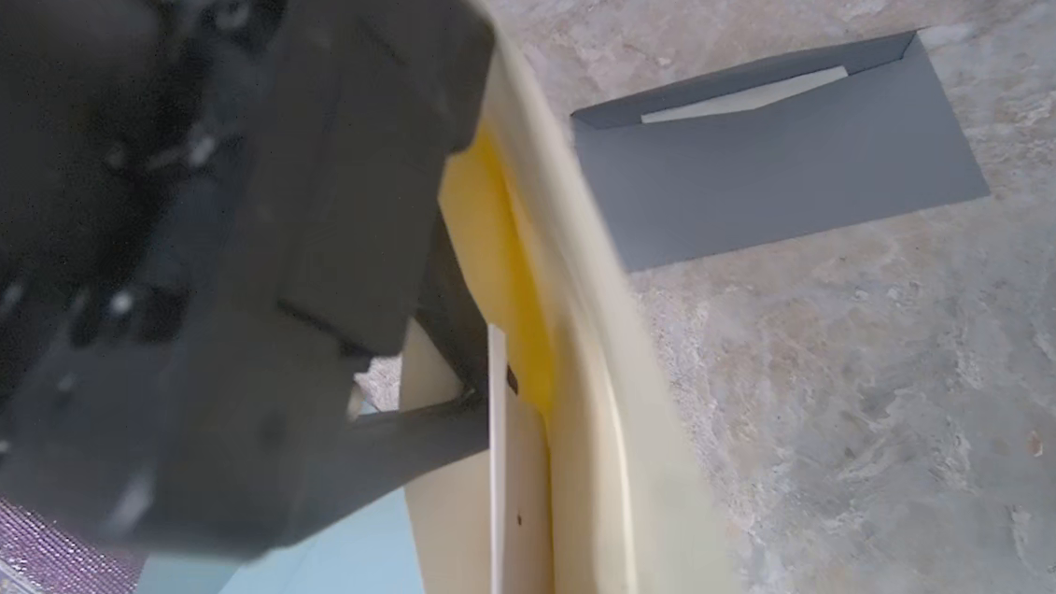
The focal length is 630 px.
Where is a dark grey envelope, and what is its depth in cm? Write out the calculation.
Location: (855, 151)
Opposite edges: (759, 60), (796, 236)
Size in pixels = √((796 - 759)² + (236 - 60)²) = 180 px
Physical size ≈ 11.0 cm
Depth = focal length × physical size / size in pixels = 630 × 11.0 / 180 = 38.5 cm
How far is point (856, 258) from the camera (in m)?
0.362
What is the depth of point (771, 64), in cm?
39.5
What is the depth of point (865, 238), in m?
0.365
